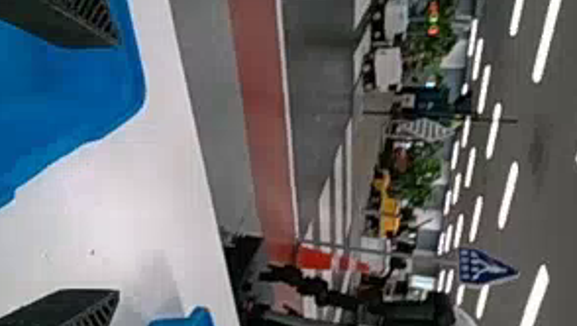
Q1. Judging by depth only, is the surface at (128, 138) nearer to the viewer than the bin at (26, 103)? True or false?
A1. false

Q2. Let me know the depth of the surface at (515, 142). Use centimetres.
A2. 694.4 centimetres

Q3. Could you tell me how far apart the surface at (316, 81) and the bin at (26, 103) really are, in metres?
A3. 4.413 metres

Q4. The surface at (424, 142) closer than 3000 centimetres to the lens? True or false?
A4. true

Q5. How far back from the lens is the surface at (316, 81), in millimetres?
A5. 4653 millimetres

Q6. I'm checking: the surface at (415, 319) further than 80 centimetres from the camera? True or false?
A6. true

